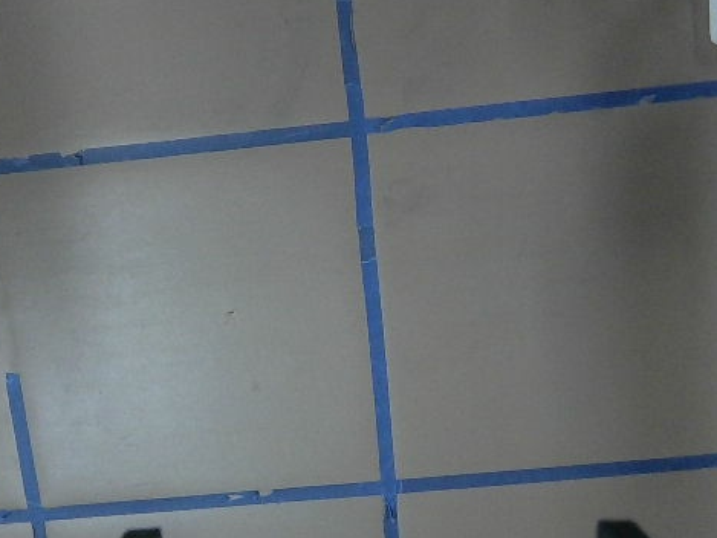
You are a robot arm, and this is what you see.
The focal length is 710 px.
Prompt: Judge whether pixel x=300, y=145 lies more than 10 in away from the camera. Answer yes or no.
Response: yes

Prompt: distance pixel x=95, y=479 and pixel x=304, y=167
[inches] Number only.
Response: 10.1

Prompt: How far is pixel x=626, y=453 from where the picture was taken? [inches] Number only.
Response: 18.7

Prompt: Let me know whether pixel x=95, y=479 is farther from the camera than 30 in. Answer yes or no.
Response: no

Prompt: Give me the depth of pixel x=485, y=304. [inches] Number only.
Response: 18.1

